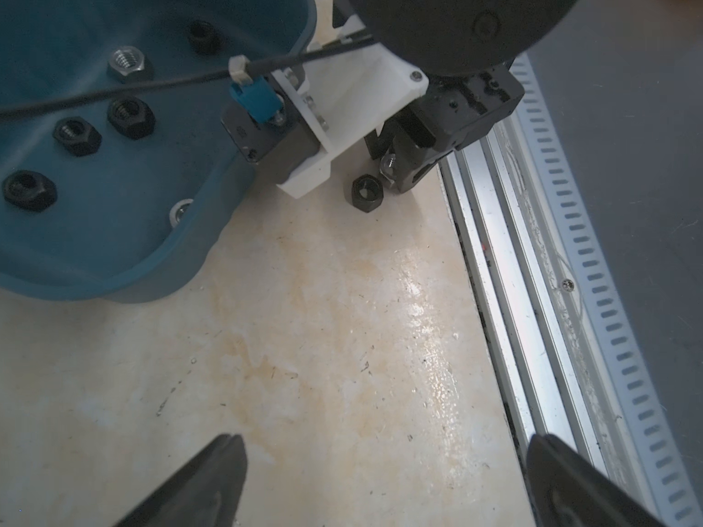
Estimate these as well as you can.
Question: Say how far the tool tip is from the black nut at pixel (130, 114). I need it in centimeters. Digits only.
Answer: 26.5

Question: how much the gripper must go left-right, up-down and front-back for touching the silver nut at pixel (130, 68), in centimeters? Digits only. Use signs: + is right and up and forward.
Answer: (-18.0, 10.9, 20.1)

